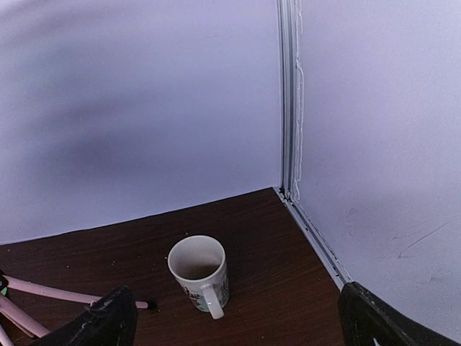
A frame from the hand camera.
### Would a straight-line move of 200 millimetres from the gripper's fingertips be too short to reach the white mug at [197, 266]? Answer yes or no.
Yes.

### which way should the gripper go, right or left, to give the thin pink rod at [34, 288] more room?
Right.

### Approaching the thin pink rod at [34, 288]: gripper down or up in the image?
Down.

